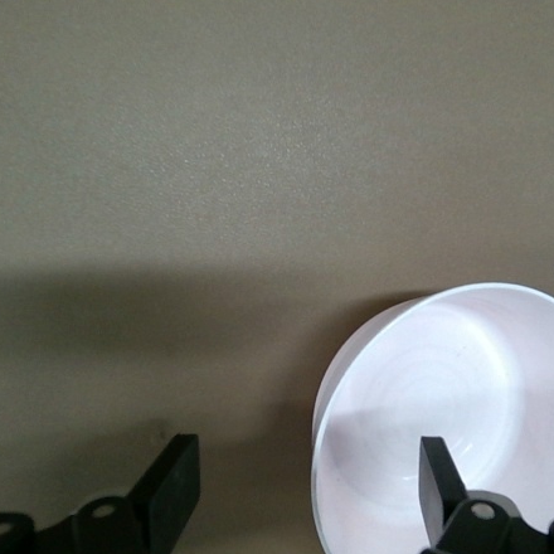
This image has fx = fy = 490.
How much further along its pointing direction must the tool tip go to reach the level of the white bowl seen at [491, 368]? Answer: 0.049 meters
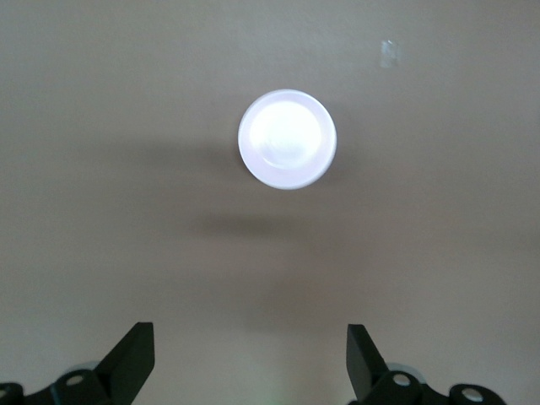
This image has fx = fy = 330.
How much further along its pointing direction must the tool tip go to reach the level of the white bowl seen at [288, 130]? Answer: 0.288 meters
